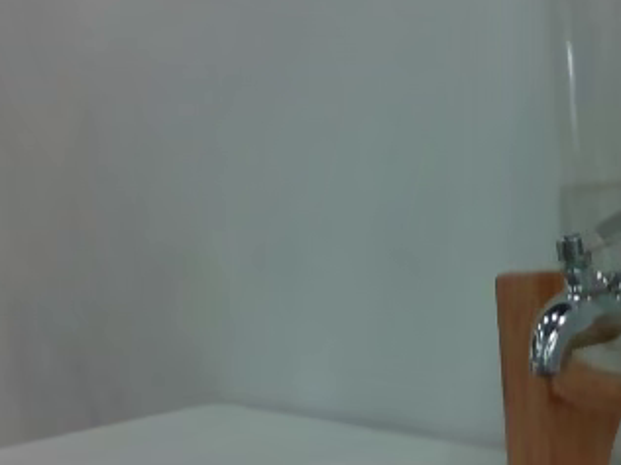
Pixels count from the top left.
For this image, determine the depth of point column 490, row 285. 2.6 ft
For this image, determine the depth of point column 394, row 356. 2.9 ft
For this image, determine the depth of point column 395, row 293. 2.9 ft
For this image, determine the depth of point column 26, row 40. 4.1 ft
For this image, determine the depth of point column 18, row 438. 4.6 ft
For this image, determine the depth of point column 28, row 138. 4.2 ft
